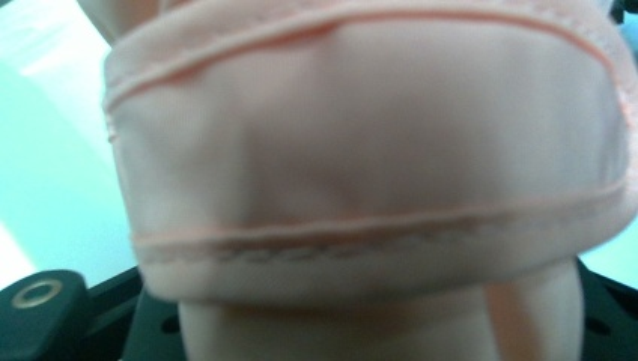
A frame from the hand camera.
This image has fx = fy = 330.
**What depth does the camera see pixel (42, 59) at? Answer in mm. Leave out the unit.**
284

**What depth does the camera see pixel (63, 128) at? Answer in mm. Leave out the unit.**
266

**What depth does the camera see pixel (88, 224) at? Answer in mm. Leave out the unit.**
242

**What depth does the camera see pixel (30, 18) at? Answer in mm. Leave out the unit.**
294

